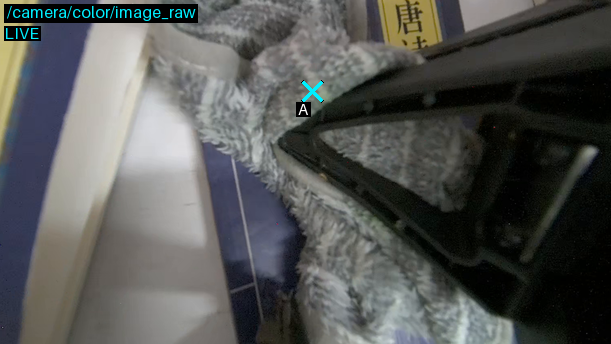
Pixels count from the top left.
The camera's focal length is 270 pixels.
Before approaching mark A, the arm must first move 1 centimetre to the right and 7 centimetres up.
